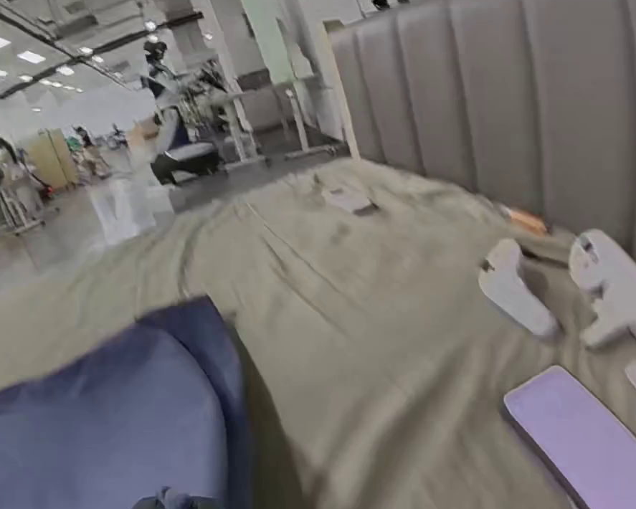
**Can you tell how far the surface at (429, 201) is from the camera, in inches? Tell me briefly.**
Roughly 28.6 in from the viewpoint.

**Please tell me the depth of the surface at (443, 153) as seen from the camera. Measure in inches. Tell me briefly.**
30.4 in.

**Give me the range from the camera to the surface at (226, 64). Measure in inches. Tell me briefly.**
The surface at (226, 64) sits about 213.8 in away.

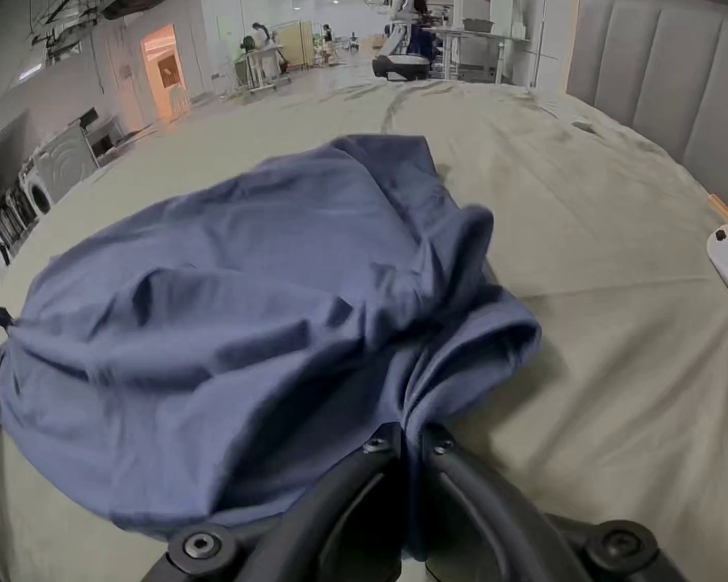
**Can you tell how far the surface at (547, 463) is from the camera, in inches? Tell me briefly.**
Roughly 3.6 in from the viewpoint.

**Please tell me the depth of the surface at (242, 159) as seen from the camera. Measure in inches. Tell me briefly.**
14.0 in.

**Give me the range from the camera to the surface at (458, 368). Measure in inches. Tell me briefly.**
The surface at (458, 368) sits about 4.4 in away.

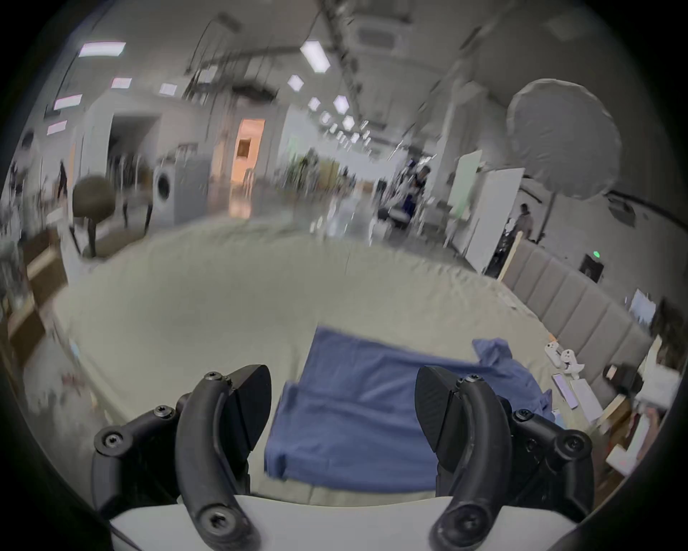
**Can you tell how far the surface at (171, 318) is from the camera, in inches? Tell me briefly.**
Roughly 14.1 in from the viewpoint.

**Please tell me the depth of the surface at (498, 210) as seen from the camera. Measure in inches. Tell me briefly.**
95.6 in.

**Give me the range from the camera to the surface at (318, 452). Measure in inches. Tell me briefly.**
The surface at (318, 452) sits about 8.9 in away.

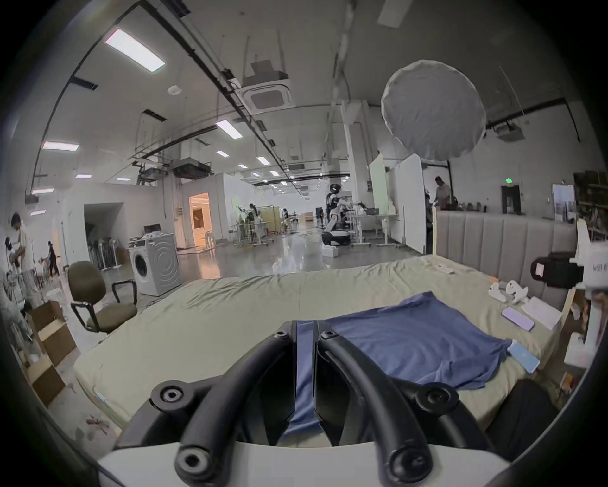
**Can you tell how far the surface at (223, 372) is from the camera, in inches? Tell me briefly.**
Roughly 15.5 in from the viewpoint.

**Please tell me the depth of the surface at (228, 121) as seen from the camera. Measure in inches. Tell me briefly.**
139.8 in.

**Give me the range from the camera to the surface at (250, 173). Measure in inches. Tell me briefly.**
The surface at (250, 173) sits about 299.1 in away.

